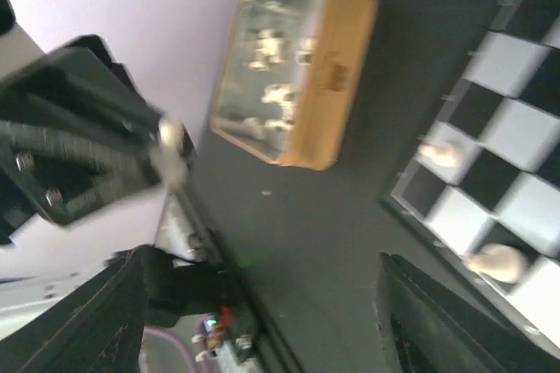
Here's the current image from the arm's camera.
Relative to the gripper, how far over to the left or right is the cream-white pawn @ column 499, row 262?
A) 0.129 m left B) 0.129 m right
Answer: B)
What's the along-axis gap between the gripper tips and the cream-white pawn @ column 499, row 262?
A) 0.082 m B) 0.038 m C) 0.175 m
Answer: A)
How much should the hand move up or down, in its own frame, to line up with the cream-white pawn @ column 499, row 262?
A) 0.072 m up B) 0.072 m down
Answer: B)
